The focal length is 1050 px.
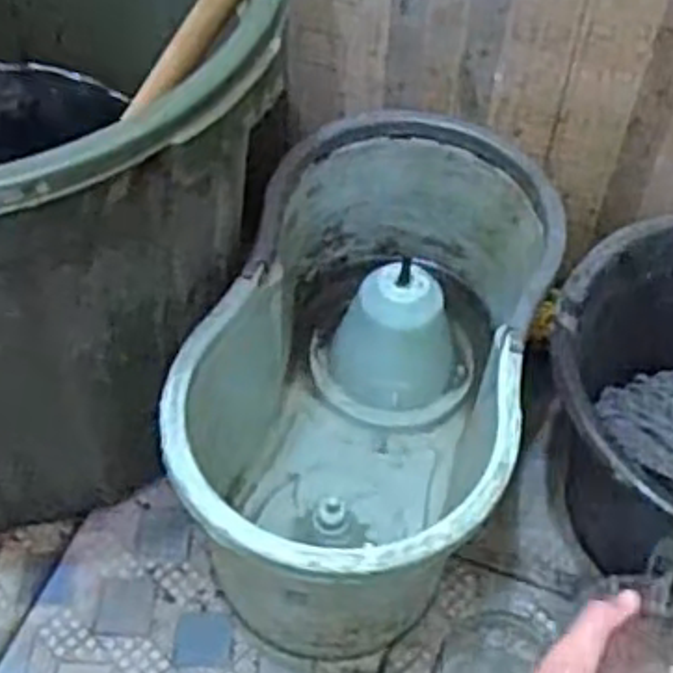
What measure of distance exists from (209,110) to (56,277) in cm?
12.1

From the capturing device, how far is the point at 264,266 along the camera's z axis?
0.716 meters

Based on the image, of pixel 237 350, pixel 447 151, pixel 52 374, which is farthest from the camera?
pixel 447 151

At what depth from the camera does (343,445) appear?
32.99 inches

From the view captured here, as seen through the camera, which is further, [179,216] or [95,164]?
[179,216]

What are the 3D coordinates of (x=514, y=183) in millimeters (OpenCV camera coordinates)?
(134, -116, 784)

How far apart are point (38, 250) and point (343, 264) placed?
388 mm

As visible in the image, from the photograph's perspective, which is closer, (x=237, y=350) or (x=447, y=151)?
(x=237, y=350)

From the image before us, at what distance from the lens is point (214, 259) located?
2.317ft

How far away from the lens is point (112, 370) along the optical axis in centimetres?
67.8

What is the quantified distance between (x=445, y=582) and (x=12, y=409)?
0.341 m

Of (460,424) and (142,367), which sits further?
(460,424)

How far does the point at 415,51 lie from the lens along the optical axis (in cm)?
76.6

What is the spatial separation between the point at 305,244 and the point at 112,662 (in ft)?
1.103

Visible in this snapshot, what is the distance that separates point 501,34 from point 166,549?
447mm

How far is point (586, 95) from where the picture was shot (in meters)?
0.744

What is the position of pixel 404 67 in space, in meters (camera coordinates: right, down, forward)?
(0.051, -0.203, 0.783)

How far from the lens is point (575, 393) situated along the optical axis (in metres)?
0.658

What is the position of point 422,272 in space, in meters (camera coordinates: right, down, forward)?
(0.067, -0.050, 0.807)

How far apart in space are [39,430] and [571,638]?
0.375m

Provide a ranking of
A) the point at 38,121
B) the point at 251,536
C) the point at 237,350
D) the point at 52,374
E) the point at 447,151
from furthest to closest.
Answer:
1. the point at 38,121
2. the point at 447,151
3. the point at 237,350
4. the point at 52,374
5. the point at 251,536

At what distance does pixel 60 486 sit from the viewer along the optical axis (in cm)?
74.8

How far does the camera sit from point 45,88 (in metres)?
0.878
